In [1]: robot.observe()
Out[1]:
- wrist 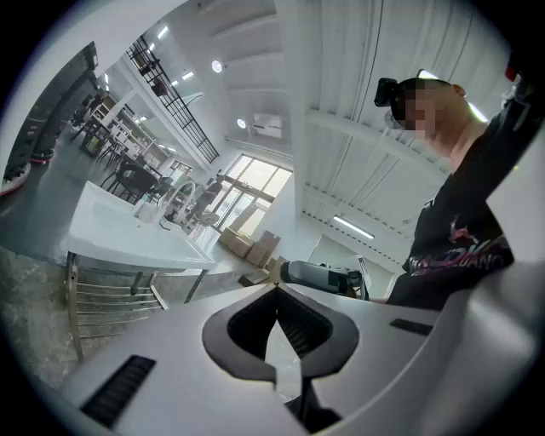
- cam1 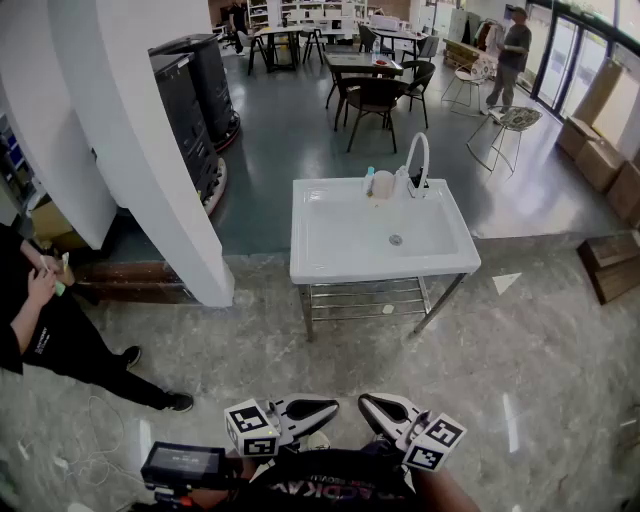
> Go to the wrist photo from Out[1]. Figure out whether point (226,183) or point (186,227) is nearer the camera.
point (186,227)
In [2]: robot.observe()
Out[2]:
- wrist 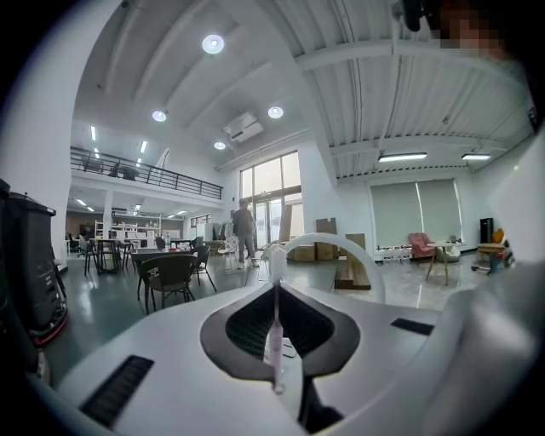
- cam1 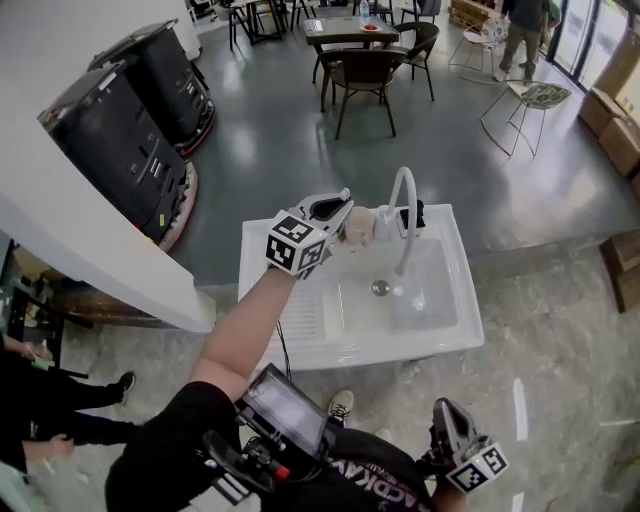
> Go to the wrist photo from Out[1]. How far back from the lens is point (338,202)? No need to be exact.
2.9 metres
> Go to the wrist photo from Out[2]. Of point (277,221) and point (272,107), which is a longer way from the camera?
point (277,221)
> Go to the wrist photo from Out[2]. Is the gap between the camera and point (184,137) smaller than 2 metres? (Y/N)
N
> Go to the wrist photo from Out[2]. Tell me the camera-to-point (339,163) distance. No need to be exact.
3.1 metres
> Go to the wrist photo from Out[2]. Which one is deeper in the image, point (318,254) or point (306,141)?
point (306,141)
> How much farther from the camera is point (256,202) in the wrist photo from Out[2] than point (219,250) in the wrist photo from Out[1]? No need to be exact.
2.9 metres
